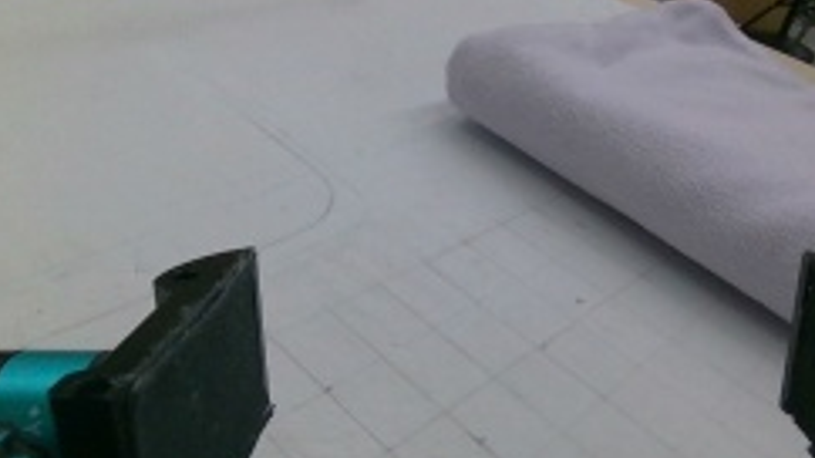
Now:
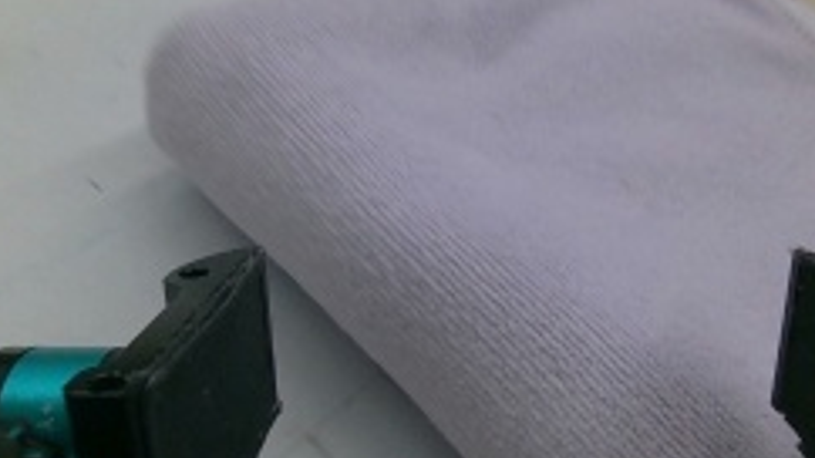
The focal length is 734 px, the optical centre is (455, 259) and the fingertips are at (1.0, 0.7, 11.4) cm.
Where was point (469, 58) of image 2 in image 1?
[597, 63]
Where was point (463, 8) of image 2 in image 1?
[592, 42]
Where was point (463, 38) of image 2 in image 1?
[593, 53]
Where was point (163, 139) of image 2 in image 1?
[455, 94]
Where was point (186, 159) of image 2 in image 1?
[466, 103]
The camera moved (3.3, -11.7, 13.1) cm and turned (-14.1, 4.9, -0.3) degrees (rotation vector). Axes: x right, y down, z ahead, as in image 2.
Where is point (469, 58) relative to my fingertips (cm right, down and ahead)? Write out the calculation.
Same point in image 1: (597, 63)
Lens distortion: small
With the camera's turn undone = (597, 63) rotated by (14.1, -4.9, 0.3) degrees = (545, -144)
Parallax in y = -144 − 58 = -202 px
Pixels from centre = -144 − 259 = -403 px
Depth = (focal length × move down − pixels from centre × move ahead) ÷ parallax = (734 × (-11.7) − (-403) × 13.1) ÷ (-202) = (-8587.8 − (-5279.3)) ÷ (-202) = -3308.5 ÷ (-202) = 16.4 cm
Right of the camera = (x − centre x) × depth ÷ focal length = (469 − 455) × 16.4 ÷ 734 = 0.3 cm
Down from the camera = (y − centre y) × depth ÷ focal length = (58 − 259) × 16.4 ÷ 734 = -4.5 cm
From the fingertips = (right, down, depth) − fingertips = (0.3, -4.5, 16.4) − (1.0, 0.7, 11.4) = (-0.7, -5.2, 5.0) cm
Between the fingers? no
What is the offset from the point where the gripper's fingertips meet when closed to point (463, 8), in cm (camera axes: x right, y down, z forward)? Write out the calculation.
Same point in image 1: (592, 42)
Lens distortion: small
With the camera's turn undone = (592, 42) rotated by (14.1, -4.9, 0.3) degrees = (541, -169)
Parallax in y = -169 − 8 = -177 px
Pixels from centre = -169 − 259 = -428 px
Depth = (focal length × move down − pixels from centre × move ahead) ÷ parallax = (734 × (-11.7) − (-428) × 13.1) ÷ (-177) = (-8587.8 − (-5606.8)) ÷ (-177) = -2981 ÷ (-177) = 16.8 cm
Right of the camera = (x − centre x) × depth ÷ focal length = (463 − 455) × 16.8 ÷ 734 = 0.2 cm
Down from the camera = (y − centre y) × depth ÷ focal length = (8 − 259) × 16.8 ÷ 734 = -5.7 cm
From the fingertips = (right, down, depth) − fingertips = (0.2, -5.7, 16.8) − (1.0, 0.7, 11.4) = (-0.8, -6.4, 5.4) cm
Between the fingers? no
